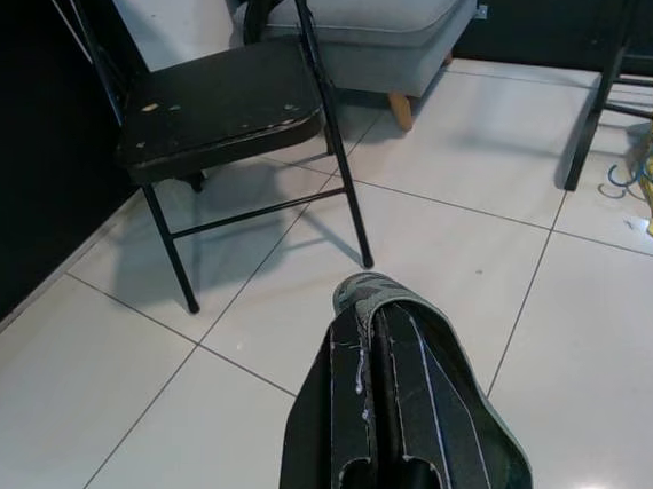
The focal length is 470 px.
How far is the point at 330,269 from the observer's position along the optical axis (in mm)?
1015

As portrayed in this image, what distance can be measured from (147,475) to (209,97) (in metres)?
0.671

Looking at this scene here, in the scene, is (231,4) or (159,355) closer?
(159,355)

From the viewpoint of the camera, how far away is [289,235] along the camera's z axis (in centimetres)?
110.2

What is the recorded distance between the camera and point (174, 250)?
3.150 feet

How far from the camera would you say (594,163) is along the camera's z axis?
1.073 meters

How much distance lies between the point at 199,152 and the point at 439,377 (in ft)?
2.411

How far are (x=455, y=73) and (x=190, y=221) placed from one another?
0.884 m

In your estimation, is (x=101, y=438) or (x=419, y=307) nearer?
(x=419, y=307)

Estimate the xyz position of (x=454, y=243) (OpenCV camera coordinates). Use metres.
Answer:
(0.274, -0.003, 1.001)

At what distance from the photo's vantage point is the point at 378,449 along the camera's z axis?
0.229 feet

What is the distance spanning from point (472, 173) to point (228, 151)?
625mm

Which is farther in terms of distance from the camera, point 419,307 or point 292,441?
point 419,307

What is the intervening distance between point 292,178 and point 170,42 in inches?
16.78

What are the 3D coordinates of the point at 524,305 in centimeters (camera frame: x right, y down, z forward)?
(37.4, 11.4, 88.2)

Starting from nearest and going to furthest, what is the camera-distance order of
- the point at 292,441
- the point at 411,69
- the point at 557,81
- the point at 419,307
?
the point at 292,441, the point at 419,307, the point at 411,69, the point at 557,81

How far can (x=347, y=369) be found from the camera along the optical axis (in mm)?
79

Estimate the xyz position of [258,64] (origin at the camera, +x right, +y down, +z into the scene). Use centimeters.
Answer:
(-13.0, -34.5, 90.2)

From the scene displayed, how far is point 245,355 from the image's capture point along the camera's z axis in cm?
92.2

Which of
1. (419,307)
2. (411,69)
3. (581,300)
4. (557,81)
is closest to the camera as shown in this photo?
(419,307)

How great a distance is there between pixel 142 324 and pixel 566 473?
83.4 centimetres

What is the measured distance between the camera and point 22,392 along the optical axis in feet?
3.164

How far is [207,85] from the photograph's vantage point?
34.83 inches
